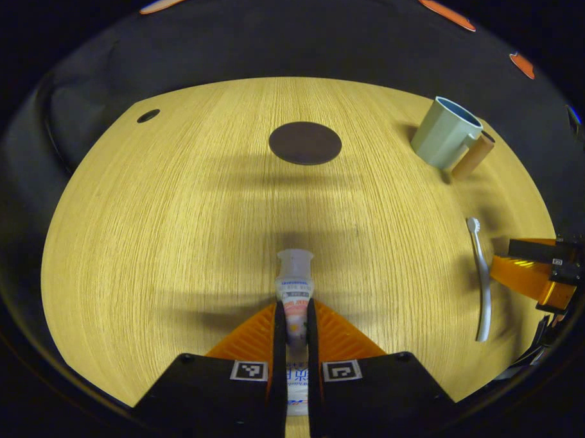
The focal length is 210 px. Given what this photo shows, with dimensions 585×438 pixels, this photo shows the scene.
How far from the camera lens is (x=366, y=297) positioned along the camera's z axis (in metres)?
0.15

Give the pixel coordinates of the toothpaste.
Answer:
(295, 288)

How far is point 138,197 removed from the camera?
0.643 feet

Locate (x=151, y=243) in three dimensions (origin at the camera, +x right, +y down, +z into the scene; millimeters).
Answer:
(-142, 27, 171)

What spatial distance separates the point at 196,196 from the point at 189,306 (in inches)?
4.85

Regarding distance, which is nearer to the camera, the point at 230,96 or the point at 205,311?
the point at 205,311

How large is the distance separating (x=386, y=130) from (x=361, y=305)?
0.891ft

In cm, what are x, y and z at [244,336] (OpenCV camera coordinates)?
(-2.5, 6.9, 8.9)

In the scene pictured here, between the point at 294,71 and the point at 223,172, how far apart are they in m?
0.33

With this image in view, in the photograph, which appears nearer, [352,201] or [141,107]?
[352,201]

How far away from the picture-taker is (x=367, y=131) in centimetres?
25.5

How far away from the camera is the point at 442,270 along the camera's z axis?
0.16 metres

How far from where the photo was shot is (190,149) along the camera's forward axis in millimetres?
230

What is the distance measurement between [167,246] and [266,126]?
210mm

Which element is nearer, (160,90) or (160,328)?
(160,328)

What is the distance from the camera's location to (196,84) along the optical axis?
333 millimetres

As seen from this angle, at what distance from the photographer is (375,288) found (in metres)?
0.16

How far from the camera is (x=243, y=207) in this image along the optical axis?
0.628 feet
